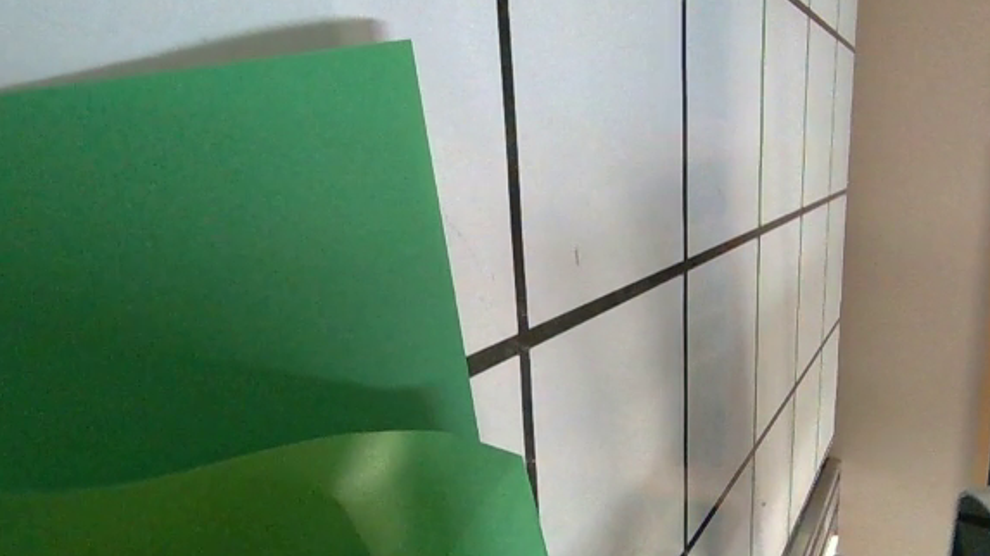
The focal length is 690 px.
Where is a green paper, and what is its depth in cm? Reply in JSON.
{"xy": [180, 271], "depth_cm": 7.0}
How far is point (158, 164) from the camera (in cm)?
6.8
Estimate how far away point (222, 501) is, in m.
0.072
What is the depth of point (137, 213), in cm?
6.6
